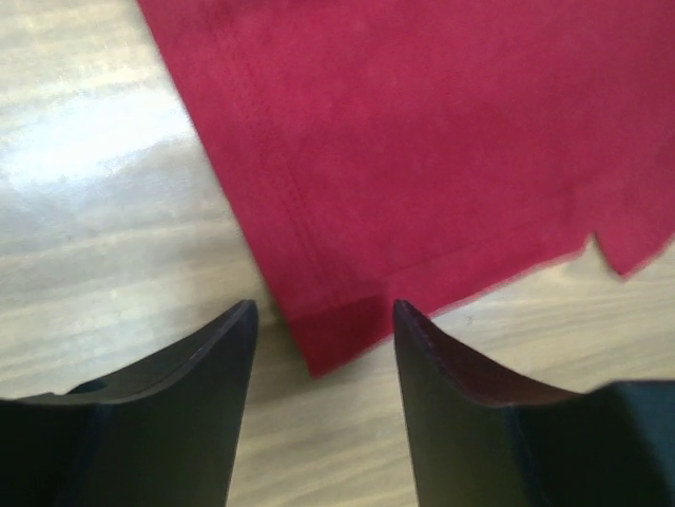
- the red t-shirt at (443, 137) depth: 155 millimetres
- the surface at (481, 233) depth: 164 millimetres
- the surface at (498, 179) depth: 161 millimetres
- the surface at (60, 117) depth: 128 millimetres
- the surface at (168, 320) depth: 148 millimetres
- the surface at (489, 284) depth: 170 millimetres
